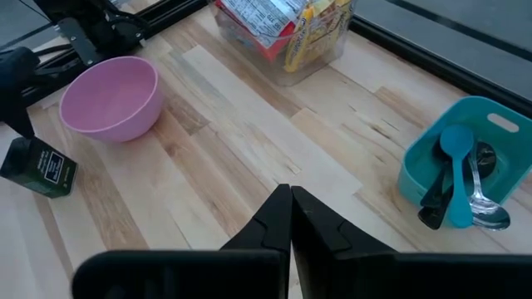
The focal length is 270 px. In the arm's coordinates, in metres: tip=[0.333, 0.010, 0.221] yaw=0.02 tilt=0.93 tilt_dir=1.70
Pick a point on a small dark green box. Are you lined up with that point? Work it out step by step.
Small dark green box: at (37, 167)
Spot straight below the gripper: (305, 277)
Gap right in the picture ≈ -0.341 m
Gap up in the picture ≈ 0.127 m
Picture right, in the arm's axes = (cos(yaw), sin(yaw)) = (cos(0.02), sin(0.02)) = (1.000, 0.020)
Picture up, in the arm's axes = (-sin(yaw), cos(yaw)) = (-0.020, 1.000)
Move = gap right × picture right + gap up × picture up = -0.341 × (1.000, 0.020) + 0.127 × (-0.020, 1.000) = (-0.344, 0.120) m
Goal = tip + move = (0.333, 0.010) + (-0.344, 0.120) = (-0.011, 0.130) m
Distance to move = √((-0.344)² + 0.120²) = 0.364 m
Lined up (within 0.02 m)? 0.364 ≥ 0.02, so no
